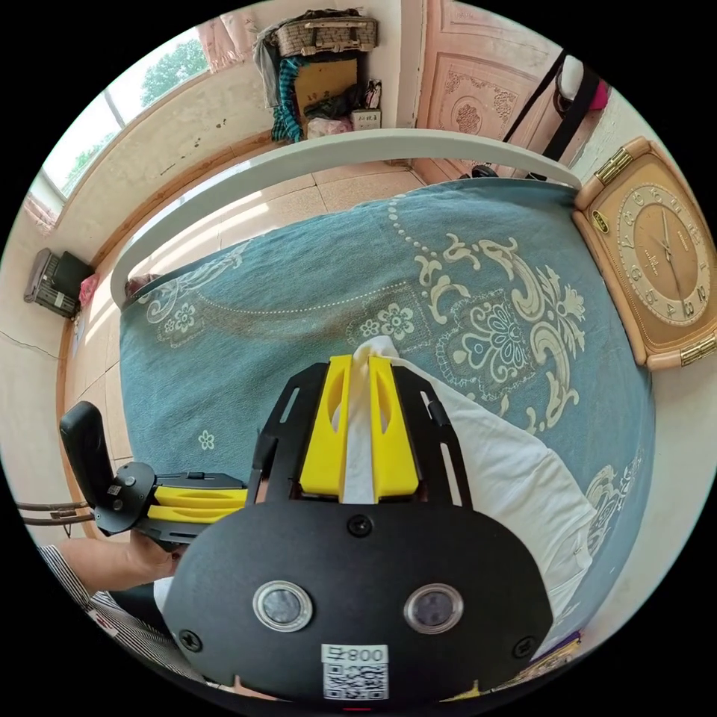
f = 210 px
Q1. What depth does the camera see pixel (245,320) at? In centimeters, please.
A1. 20.4 centimeters

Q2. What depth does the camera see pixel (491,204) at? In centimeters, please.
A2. 22.5 centimeters

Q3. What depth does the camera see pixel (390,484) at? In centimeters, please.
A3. 6.0 centimeters

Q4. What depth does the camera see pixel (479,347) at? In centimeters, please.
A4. 19.7 centimeters

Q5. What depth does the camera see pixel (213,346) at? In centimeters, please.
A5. 19.9 centimeters

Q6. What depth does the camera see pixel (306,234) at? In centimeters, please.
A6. 22.2 centimeters

